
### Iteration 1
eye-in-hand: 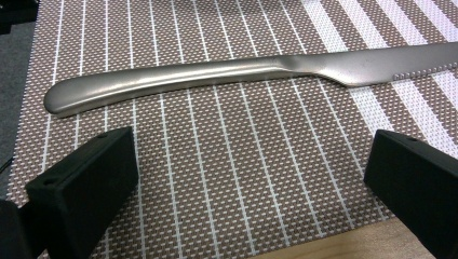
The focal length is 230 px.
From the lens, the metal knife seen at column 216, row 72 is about 4.4 in away.
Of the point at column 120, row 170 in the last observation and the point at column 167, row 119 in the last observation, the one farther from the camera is the point at column 167, row 119 in the last observation.
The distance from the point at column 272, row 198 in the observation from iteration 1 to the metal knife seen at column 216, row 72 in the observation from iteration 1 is 2.4 in.

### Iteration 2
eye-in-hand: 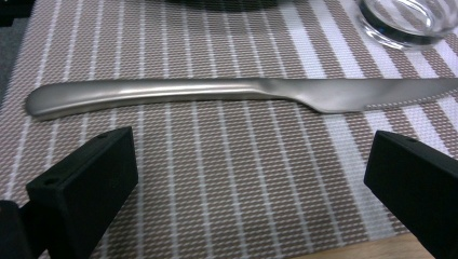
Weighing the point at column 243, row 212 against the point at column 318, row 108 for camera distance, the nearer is the point at column 243, row 212.
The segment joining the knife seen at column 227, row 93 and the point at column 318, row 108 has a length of 1.8 in.
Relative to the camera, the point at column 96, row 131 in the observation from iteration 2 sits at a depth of 4.3 in.
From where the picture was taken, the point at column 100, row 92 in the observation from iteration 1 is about 4.2 in away.
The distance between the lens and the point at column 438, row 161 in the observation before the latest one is 2.4 in.
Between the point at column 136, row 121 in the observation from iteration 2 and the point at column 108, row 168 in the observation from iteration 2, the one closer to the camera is the point at column 108, row 168 in the observation from iteration 2.
